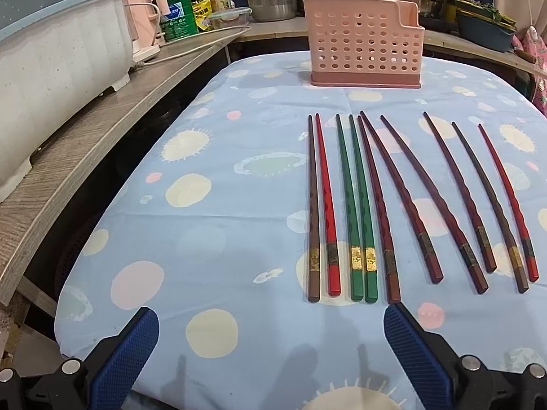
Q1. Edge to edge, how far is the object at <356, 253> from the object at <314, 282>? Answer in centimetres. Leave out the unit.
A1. 2

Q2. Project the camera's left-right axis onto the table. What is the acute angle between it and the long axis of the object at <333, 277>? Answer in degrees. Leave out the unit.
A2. 86

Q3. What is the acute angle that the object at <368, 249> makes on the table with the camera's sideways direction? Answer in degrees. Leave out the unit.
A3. 82

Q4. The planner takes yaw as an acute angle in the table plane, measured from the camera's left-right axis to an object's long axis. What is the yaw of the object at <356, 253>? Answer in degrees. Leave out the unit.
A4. 84

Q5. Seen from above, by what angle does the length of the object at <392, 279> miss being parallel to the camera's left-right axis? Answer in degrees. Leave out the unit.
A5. 84

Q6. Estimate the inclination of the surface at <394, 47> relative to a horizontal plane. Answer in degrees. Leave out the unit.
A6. 89

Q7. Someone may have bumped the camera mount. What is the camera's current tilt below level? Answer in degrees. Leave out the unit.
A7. 45

